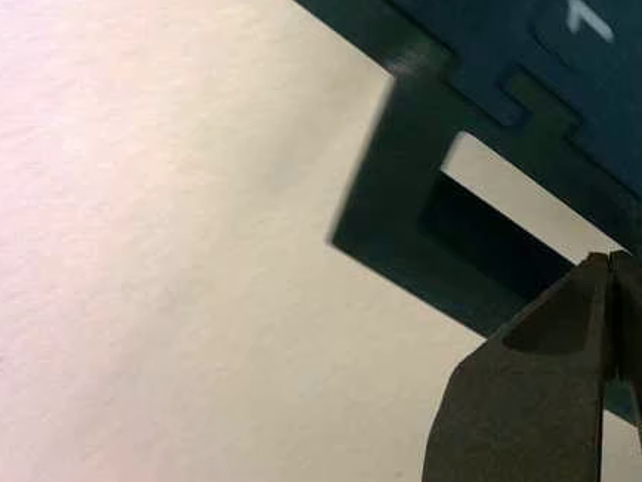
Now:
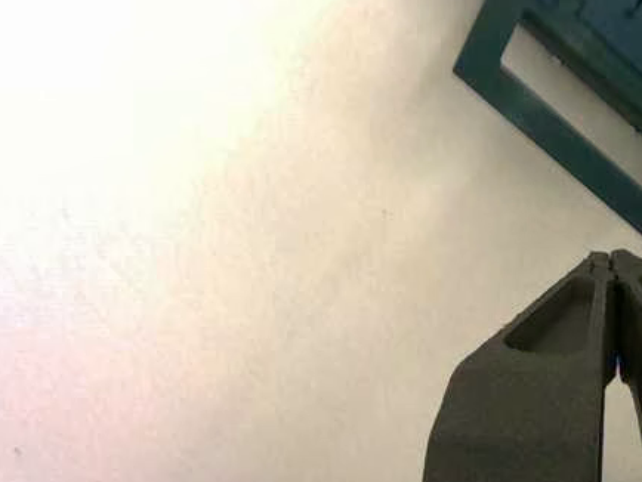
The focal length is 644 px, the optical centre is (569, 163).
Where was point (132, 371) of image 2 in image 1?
[139, 280]
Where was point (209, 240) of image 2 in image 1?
[231, 104]
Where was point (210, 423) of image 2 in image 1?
[256, 343]
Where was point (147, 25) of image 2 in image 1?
out of view
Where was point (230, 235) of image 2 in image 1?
[263, 99]
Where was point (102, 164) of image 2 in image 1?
out of view
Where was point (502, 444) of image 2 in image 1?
on the gripper
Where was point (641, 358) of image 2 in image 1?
on the gripper
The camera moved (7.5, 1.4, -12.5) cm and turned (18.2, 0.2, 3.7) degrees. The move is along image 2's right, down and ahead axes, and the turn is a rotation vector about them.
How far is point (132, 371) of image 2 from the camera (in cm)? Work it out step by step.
Match in image 1: (139, 280)
Lens distortion: small
Without the rotation = (139, 280) rotated by (-18.2, -0.2, -3.7) degrees = (97, 546)
Disparity in y = 546 - 371 = 175 px
Pixels from centre = 546 - 163 = 383 px
Depth = (focal length * move down - pixels from centre * move ahead) / disparity = (644 * 1.4 - 383 * (-12.5)) / 175 = (901.6 - (-4787.5)) / 175 = 5689.1 / 175 = 32.5 cm
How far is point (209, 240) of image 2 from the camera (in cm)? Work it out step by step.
Match in image 1: (231, 104)
Lens distortion: small
Without the rotation = (231, 104) rotated by (-18.2, -0.2, -3.7) degrees = (222, 334)
Disparity in y = 334 - 240 = 94 px
Pixels from centre = 334 - 163 = 171 px
Depth = (focal length * move down - pixels from centre * move ahead) / disparity = (644 * 1.4 - 171 * (-12.5)) / 94 = (901.6 - (-2137.5)) / 94 = 3039.1 / 94 = 32.3 cm
